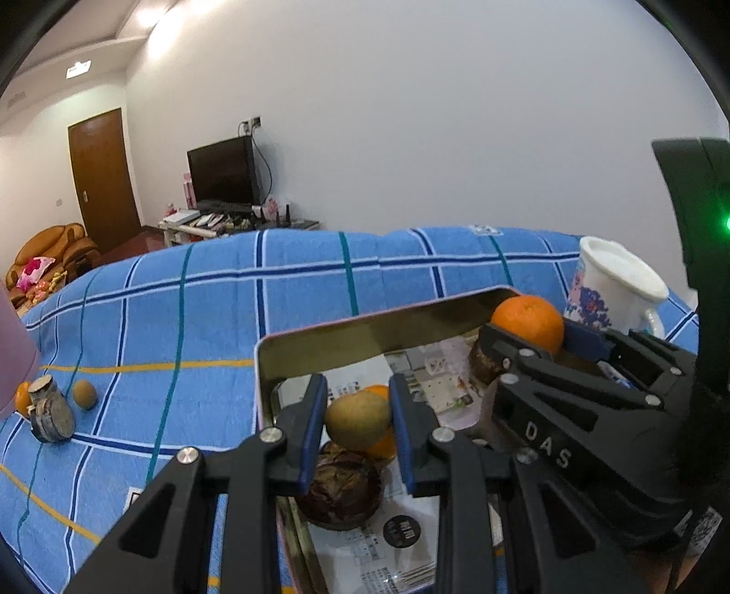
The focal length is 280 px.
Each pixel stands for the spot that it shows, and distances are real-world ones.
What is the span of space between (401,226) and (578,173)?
84.1 cm

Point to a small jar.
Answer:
(50, 411)

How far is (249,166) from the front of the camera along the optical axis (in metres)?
1.38

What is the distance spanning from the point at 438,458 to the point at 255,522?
54mm

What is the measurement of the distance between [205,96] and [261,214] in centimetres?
127.0

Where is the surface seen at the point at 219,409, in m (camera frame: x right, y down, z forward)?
(-0.096, 0.068, 0.170)

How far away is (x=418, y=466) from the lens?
7.0cm

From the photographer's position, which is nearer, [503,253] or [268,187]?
[503,253]

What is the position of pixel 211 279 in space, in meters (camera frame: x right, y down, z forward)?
(-0.133, -0.030, 0.229)

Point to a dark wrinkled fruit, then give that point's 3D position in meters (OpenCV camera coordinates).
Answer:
(342, 491), at (-0.006, 0.079, 0.105)

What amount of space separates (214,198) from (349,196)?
42.17 inches

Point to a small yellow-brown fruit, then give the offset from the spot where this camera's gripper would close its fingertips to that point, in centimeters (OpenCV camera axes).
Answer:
[358,419], offset (0.1, 0.5, -3.1)

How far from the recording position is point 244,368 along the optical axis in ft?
0.66

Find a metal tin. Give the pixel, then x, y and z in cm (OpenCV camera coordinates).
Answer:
[365,327], at (0.5, 1.0, 18.4)

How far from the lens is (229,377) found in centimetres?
19.3

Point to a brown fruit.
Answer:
[85, 394]

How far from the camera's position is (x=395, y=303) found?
9.22 inches

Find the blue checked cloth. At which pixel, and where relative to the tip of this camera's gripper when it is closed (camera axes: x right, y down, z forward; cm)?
(183, 320), offset (-15.6, -2.8, 8.5)

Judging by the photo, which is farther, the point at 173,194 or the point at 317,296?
the point at 173,194

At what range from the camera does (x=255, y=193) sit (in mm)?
1477

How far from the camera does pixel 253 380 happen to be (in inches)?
7.57

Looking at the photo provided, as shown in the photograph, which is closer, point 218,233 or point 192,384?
point 192,384

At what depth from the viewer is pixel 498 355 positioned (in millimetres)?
127
